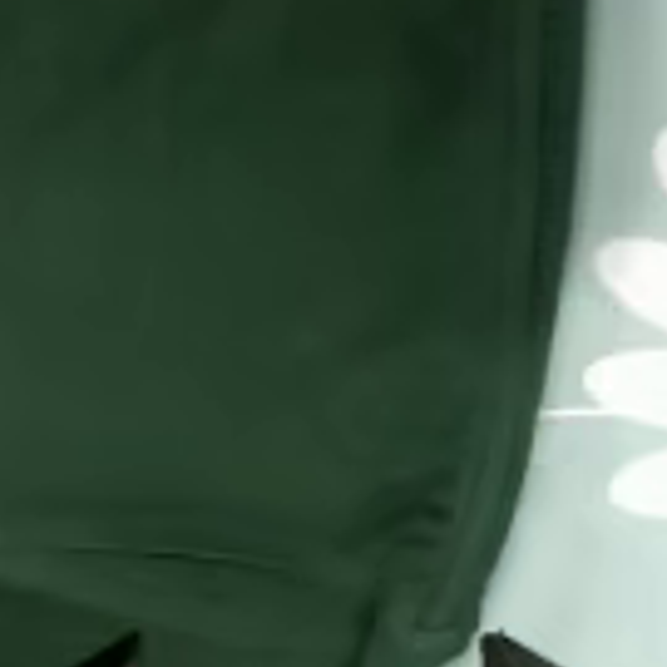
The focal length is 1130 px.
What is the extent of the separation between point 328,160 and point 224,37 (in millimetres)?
29

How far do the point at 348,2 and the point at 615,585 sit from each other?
0.12m

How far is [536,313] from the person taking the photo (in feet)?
0.67

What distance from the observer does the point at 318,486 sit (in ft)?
0.78

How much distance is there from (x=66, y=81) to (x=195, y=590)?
4.69 inches

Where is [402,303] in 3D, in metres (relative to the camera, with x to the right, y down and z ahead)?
(0.013, -0.005, 0.215)

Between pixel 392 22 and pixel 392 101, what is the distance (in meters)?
0.01

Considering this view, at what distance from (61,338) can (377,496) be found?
0.268 feet

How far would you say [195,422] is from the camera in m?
0.25

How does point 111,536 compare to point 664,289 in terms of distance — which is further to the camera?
point 111,536

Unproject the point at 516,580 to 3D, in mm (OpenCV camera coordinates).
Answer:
(37, 50, 228)

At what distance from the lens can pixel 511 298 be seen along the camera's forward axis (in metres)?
0.21

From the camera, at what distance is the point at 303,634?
0.26 metres

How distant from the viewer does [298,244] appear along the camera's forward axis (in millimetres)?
219

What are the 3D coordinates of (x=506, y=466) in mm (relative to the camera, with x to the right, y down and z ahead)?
(33, 26, 218)

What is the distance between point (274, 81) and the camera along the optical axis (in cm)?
21.0

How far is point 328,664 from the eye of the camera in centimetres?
25.9

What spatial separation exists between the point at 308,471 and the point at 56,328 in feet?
0.22

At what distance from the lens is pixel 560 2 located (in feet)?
0.60
